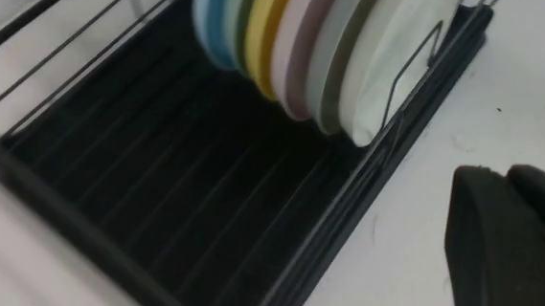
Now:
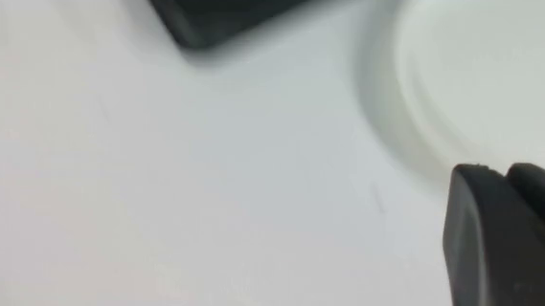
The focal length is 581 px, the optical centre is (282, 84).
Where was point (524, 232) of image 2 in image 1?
on the gripper
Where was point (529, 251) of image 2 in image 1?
on the gripper
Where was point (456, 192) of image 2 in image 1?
on the gripper
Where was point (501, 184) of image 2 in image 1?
on the gripper
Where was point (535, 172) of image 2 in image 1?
on the gripper
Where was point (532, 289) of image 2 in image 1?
on the gripper
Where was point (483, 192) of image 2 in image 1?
on the gripper
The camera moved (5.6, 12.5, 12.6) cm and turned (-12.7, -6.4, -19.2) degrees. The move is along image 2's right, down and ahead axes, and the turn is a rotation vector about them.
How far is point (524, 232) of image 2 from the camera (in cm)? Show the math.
Match in image 1: it moves with the camera, so can't triangulate
Depth by eye: about 8.5 cm
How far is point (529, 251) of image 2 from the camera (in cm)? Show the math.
Match in image 1: it moves with the camera, so can't triangulate
Depth by eye: about 7.9 cm
